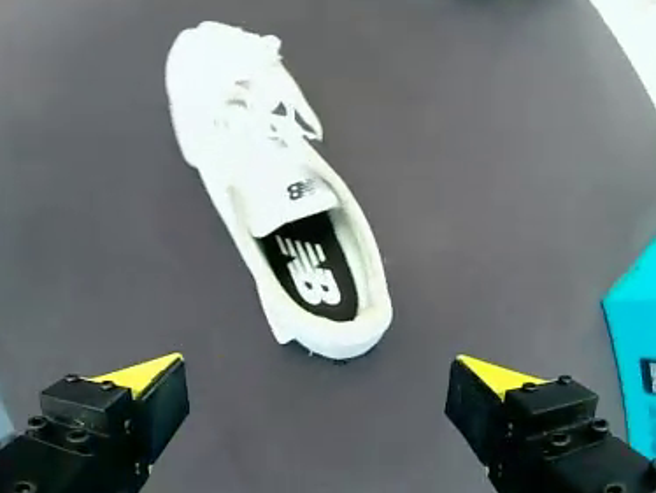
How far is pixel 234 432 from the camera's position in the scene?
28.5 cm

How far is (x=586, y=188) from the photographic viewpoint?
349mm

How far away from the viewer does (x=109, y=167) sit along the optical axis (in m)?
0.291

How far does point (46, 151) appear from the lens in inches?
11.12

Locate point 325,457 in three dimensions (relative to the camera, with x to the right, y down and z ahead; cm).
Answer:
(-0.1, 18.8, 29.1)

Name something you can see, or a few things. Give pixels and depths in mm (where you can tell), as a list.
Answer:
- dark table (488,113): 340 mm
- white shoe (279,192)
- black insole (307,276)

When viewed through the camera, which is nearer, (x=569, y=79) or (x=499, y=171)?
(x=499, y=171)

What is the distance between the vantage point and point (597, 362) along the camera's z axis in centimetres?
33.3

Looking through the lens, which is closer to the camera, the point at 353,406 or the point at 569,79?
the point at 353,406

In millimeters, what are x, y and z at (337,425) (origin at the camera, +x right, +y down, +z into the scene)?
(9, 156, 296)

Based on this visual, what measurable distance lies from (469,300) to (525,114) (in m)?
0.214

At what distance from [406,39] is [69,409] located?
0.399m

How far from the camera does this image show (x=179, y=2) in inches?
12.28

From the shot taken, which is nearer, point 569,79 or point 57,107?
point 57,107

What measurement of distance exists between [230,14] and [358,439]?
0.429m

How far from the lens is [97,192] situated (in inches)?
11.32

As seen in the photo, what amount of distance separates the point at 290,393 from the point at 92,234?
22.5 cm

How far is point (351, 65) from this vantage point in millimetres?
326
